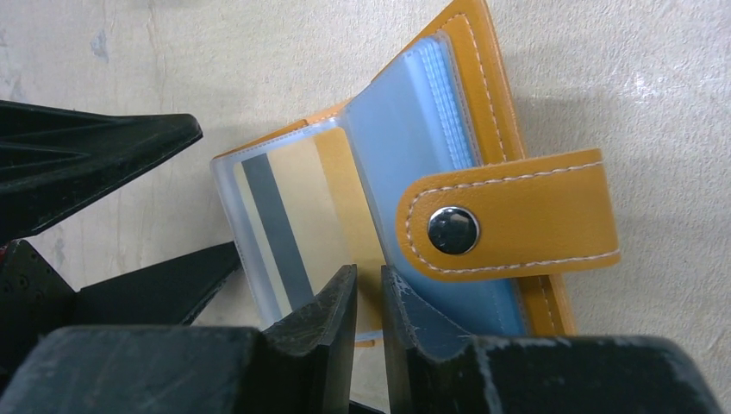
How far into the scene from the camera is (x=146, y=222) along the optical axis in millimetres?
230

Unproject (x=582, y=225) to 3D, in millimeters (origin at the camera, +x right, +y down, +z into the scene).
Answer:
(37, 2, 66)

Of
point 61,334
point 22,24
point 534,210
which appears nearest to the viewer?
point 61,334

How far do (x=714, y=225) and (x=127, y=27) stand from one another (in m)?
0.274

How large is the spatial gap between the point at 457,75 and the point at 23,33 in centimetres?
31.4

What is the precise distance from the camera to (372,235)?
0.148 metres

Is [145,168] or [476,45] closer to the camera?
[476,45]

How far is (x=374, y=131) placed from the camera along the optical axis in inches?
4.81

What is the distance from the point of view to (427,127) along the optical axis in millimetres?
94

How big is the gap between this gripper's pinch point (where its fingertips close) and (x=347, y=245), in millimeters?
16

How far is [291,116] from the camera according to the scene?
0.166m

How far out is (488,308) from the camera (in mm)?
95

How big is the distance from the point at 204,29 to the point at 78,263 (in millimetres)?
215

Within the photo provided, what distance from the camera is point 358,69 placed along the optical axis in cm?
14.7

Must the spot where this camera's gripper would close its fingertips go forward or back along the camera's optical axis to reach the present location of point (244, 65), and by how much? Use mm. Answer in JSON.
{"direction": "forward", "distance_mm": 24}

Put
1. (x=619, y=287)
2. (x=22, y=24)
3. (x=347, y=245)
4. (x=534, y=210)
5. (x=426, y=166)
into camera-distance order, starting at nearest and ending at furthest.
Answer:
(x=534, y=210)
(x=426, y=166)
(x=619, y=287)
(x=347, y=245)
(x=22, y=24)

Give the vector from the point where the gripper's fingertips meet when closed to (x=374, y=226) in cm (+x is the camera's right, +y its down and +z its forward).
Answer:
(0.3, -2.1, -0.1)

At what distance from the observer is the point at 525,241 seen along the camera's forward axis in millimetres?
70

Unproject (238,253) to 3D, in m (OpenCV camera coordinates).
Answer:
(-0.063, 0.019, 0.176)

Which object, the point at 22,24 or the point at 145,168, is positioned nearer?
the point at 145,168

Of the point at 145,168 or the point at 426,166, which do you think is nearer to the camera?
the point at 426,166

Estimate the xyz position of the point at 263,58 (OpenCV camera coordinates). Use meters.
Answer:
(-0.049, -0.069, 0.167)

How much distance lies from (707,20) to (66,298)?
0.839ft

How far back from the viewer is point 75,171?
11.2 centimetres

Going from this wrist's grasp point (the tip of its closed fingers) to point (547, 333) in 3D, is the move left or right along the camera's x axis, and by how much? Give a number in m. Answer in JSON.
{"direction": "right", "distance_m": 0.044}

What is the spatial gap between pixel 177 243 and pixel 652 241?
229mm

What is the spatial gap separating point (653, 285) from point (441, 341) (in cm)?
8.6
